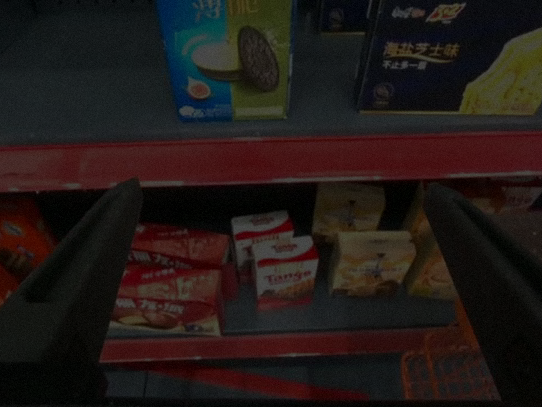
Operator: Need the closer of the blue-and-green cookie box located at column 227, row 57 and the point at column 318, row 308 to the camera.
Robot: the blue-and-green cookie box located at column 227, row 57
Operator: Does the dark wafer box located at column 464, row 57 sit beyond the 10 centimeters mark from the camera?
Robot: yes
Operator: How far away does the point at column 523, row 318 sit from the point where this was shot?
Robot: about 7.7 centimeters
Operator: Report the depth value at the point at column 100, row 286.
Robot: about 8.9 centimeters
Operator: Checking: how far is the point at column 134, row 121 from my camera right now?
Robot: about 28.1 centimeters
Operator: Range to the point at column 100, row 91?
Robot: about 30.9 centimeters
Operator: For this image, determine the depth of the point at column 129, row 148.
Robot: about 27.4 centimeters
